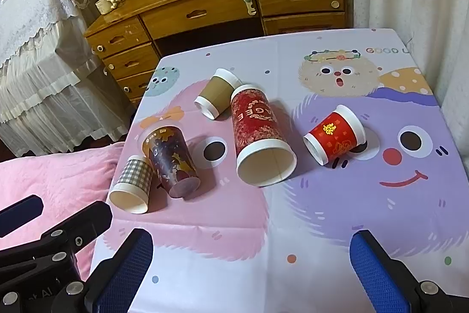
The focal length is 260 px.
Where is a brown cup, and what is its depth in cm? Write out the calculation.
Pixel: (165, 149)
Edge pixels: (153, 167), (189, 153)
Size in pixels = sqrt((189 - 153)^2 + (167 - 153)^2) = 39 px
Physical size: about 6.5 cm
Distance = focal length * physical size / size in pixels = 260 * 6.5 / 39 = 43.3 cm
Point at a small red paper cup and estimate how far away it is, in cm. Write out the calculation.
Pixel: (340, 131)
Edge pixels: (322, 120), (346, 151)
Size in pixels = sqrt((346 - 322)^2 + (151 - 120)^2) = 39 px
Physical size: about 5.9 cm
Distance = focal length * physical size / size in pixels = 260 * 5.9 / 39 = 39.3 cm
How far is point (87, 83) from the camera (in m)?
1.181
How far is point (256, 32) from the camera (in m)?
1.032
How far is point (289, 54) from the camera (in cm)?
59.7
